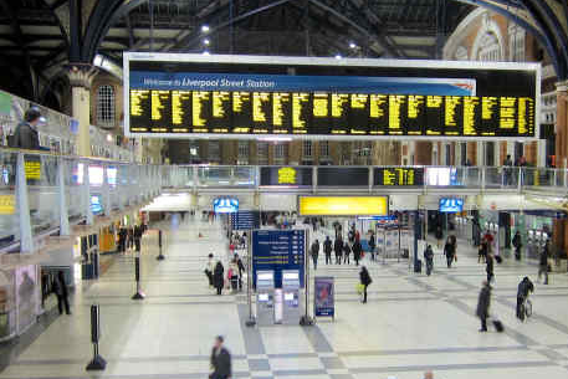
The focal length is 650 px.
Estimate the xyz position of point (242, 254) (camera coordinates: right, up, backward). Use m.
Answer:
(-2.08, -3.35, -33.75)

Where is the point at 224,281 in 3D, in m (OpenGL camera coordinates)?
(-2.23, -3.49, -24.75)

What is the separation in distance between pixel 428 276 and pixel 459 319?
8258mm

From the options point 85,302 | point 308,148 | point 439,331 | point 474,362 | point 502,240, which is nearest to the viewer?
point 474,362

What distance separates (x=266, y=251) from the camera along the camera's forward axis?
19024mm

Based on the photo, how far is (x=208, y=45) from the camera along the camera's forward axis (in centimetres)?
5105

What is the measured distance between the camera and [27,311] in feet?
60.8

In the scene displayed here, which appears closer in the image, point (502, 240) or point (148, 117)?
point (148, 117)

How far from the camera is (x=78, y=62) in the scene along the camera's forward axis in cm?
2390

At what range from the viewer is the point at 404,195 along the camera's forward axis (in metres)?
22.0

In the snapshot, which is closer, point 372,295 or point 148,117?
point 148,117

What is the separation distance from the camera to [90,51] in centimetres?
2402

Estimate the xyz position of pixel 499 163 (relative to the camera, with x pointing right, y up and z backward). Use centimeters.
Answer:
(1315, 160, -3861)

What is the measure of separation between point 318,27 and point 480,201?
105ft

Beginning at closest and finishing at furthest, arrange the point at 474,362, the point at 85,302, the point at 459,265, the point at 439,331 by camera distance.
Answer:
the point at 474,362 → the point at 439,331 → the point at 85,302 → the point at 459,265

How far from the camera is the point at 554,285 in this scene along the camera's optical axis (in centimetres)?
2517

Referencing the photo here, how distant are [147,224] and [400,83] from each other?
3745 cm

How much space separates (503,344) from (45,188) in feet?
40.6

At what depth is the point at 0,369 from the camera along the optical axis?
14.7 m

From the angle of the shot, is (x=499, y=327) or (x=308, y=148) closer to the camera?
(x=499, y=327)

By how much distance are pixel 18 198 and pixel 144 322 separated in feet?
42.2

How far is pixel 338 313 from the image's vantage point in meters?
20.0

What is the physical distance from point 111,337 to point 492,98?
1322cm
